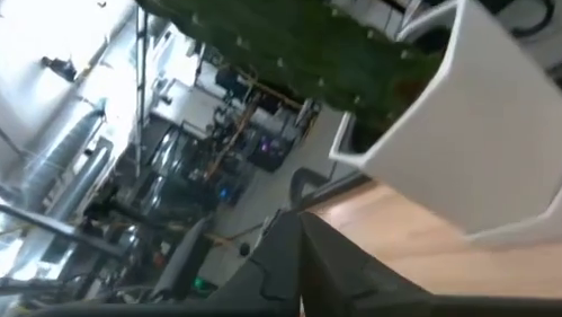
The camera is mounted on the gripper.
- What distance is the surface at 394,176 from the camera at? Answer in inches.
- ~9.4 inches.
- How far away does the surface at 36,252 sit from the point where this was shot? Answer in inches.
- ~170.6 inches.
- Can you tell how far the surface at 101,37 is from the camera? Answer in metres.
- ~4.519 metres.
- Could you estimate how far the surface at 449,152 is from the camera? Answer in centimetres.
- ~22.2 centimetres.
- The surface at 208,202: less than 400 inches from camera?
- Yes.
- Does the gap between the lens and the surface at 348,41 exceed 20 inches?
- No.
